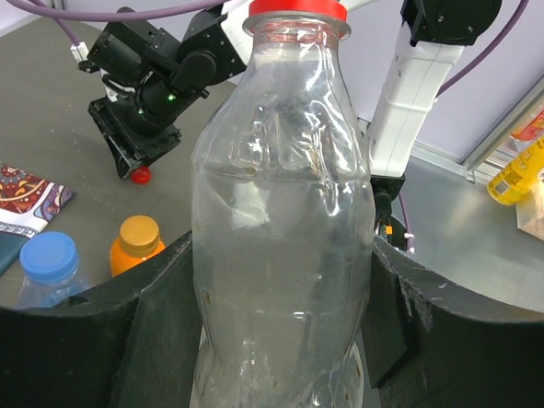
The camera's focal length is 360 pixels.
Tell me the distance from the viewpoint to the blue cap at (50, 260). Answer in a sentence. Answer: Looking through the camera, the blue cap at (50, 260) is about 23.0 cm away.
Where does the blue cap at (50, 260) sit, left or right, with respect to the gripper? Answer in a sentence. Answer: In this image, the blue cap at (50, 260) sits on the gripper's left.
